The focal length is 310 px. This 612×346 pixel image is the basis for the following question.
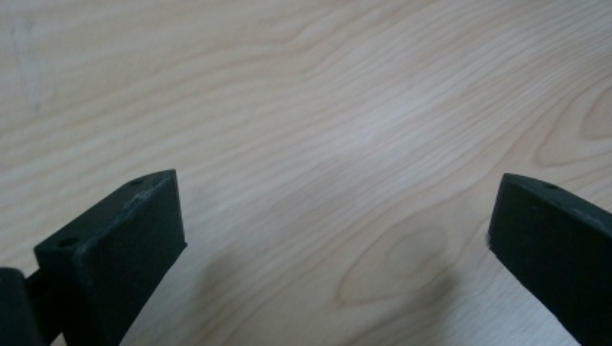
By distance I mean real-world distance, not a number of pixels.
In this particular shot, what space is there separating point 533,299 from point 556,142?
7.1cm

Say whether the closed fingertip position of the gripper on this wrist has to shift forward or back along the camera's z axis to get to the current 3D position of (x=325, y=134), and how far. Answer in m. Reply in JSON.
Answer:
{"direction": "forward", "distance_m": 0.022}

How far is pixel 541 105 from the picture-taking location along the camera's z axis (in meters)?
0.14

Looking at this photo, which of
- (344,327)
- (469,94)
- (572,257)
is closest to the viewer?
(572,257)

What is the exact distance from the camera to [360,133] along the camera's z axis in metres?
0.14

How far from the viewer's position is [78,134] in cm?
13.5

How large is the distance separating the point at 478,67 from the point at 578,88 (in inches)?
1.79

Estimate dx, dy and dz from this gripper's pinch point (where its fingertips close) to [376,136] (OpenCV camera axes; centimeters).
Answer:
(2.0, -2.3, 2.1)

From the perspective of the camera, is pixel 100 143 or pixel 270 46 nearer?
pixel 100 143

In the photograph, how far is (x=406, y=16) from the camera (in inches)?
6.90

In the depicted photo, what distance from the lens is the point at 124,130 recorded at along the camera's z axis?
136mm

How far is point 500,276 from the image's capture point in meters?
0.11

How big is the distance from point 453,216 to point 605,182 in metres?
0.07

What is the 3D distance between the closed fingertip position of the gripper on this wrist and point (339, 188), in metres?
0.01

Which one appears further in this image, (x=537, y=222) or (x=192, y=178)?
(x=192, y=178)

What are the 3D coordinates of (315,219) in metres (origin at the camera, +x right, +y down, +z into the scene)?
(0.003, 0.017, 0.116)

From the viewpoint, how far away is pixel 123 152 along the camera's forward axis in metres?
0.13

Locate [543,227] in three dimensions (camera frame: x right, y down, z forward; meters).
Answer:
(0.055, 0.012, 0.072)

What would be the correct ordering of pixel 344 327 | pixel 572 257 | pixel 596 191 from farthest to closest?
1. pixel 596 191
2. pixel 344 327
3. pixel 572 257

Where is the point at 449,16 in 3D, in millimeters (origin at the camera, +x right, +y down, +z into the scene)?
(81, -89, 176)

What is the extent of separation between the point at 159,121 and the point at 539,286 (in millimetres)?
146

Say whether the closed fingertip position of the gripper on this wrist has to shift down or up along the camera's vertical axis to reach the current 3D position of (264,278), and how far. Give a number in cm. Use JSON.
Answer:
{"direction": "down", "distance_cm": 2.8}

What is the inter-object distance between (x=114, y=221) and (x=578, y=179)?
160 mm

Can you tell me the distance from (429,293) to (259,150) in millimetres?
83

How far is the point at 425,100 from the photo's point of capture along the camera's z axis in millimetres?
145

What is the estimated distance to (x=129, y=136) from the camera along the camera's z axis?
13.5cm

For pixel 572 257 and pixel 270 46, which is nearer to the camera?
pixel 572 257
